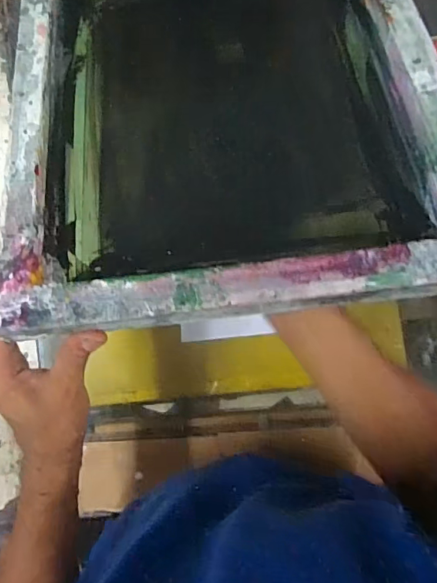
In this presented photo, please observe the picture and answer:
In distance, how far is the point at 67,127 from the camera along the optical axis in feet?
1.269

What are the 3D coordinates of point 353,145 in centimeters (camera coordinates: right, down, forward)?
(10.9, -12.5, 38.1)

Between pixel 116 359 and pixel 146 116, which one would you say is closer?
pixel 146 116

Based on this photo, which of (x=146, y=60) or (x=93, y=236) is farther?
(x=146, y=60)

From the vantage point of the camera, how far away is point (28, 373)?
13.48 inches

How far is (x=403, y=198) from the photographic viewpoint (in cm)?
36.9

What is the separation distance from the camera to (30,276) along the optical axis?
31.5cm

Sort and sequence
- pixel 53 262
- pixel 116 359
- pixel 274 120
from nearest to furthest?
pixel 53 262
pixel 274 120
pixel 116 359

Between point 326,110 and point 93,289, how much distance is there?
0.252m

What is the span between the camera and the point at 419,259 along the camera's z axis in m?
0.320

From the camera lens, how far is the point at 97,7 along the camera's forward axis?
1.401 feet

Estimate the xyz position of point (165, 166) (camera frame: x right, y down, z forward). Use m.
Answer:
(-0.046, -0.109, 0.375)

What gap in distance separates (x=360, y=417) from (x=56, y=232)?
0.287 meters

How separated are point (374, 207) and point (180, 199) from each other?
15.0 centimetres

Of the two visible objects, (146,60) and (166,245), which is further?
(146,60)

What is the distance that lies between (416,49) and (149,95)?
0.229 metres

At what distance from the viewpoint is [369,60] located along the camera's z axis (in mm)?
406

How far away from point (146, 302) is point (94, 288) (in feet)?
0.124

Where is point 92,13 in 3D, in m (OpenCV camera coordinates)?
(-0.133, -0.294, 0.425)

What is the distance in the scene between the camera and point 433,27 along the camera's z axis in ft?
1.678

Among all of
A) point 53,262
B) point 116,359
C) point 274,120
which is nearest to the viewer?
point 53,262

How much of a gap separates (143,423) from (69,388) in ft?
0.736

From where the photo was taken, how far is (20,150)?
0.340 m
